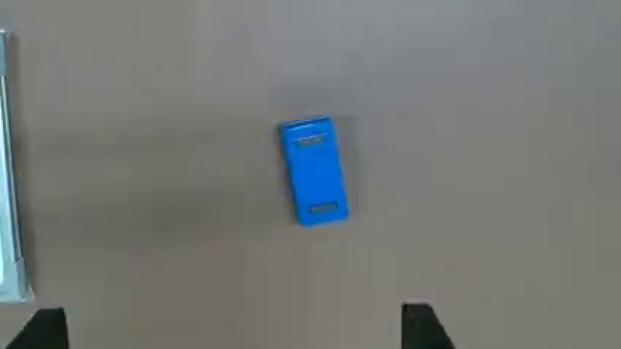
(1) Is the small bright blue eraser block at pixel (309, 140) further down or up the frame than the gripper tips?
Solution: up
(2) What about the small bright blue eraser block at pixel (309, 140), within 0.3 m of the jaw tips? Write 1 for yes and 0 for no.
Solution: 0
